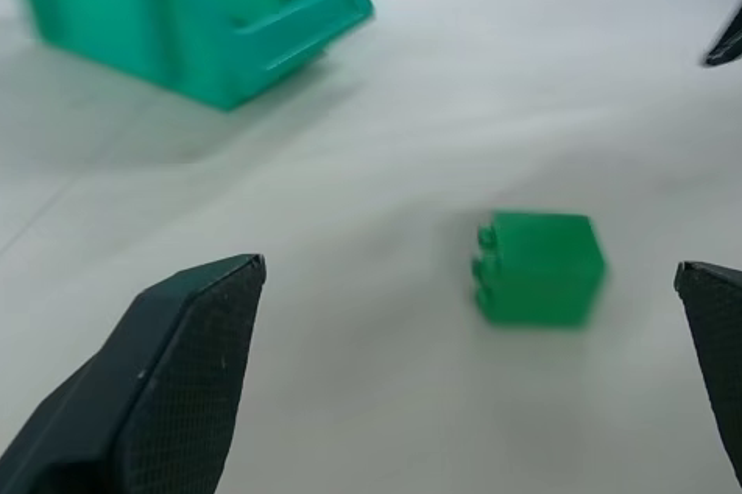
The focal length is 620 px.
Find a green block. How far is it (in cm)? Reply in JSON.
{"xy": [538, 268], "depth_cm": 20.5}
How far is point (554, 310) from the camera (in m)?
0.216
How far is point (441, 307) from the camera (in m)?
0.231
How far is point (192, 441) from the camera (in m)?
0.071
